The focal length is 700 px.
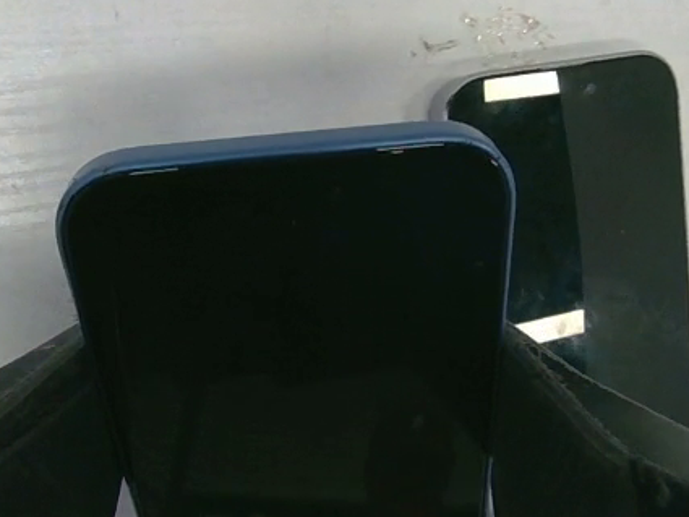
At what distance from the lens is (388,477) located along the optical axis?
0.423 feet

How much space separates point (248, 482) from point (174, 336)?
0.033m

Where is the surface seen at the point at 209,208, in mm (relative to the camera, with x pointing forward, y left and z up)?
(104, 20, 7)

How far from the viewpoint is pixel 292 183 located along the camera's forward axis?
0.103 metres

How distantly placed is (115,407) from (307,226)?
1.85 inches

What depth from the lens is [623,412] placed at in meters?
0.095

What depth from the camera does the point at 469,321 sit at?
0.381 ft

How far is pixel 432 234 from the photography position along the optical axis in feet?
0.355

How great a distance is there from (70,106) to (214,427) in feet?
0.260

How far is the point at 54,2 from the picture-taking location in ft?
0.488

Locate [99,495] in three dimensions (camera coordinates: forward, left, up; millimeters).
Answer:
(117, 41, -40)

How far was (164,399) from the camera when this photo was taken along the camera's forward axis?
0.390ft

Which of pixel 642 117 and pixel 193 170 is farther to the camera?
pixel 642 117

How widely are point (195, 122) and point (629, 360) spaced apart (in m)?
0.134

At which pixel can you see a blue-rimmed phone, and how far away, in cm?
[287,243], 10.7 cm

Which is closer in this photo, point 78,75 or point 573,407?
point 573,407

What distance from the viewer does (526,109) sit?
6.92 inches

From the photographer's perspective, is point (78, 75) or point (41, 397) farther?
point (78, 75)
